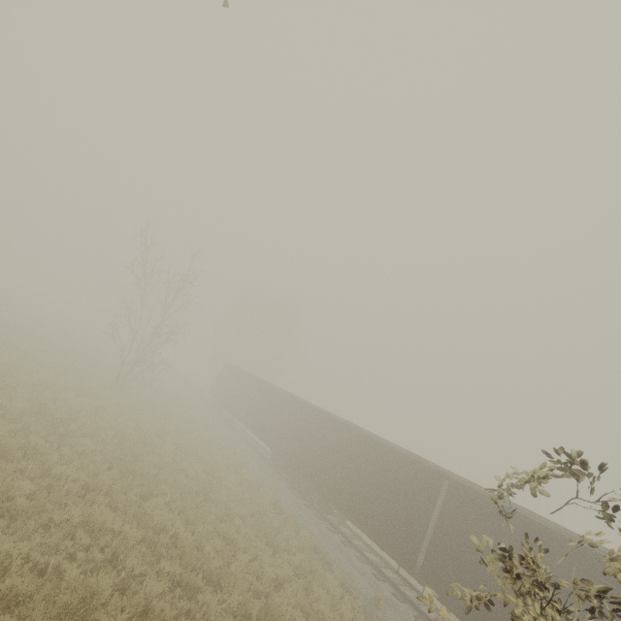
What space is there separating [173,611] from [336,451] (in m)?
11.4

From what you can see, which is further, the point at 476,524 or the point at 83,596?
the point at 476,524

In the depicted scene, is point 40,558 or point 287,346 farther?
point 287,346

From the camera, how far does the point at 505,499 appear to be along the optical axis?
3.72 metres

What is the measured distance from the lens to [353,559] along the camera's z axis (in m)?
13.2

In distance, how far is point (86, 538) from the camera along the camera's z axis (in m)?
7.34

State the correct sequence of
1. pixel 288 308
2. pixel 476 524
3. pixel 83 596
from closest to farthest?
1. pixel 83 596
2. pixel 476 524
3. pixel 288 308

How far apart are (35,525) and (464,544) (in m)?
12.3

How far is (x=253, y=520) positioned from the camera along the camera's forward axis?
12633 mm

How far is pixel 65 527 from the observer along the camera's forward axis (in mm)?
7133

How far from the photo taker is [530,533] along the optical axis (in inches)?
378

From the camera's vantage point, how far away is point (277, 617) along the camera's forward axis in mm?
7844

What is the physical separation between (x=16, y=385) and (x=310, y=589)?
14.6 m

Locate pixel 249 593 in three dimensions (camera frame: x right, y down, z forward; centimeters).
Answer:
(-150, 699, 768)

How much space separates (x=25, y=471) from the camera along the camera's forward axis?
854 cm

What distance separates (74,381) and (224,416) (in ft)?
54.6

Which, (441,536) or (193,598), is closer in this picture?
(193,598)

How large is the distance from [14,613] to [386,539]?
11.6 metres

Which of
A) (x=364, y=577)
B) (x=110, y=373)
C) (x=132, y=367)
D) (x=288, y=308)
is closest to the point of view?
(x=364, y=577)

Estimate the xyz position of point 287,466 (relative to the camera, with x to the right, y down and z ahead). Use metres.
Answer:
(-1.38, 9.40, 18.75)

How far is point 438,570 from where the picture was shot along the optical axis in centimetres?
1073

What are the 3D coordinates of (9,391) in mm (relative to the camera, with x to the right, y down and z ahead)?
(-12038, 3237, 12406)
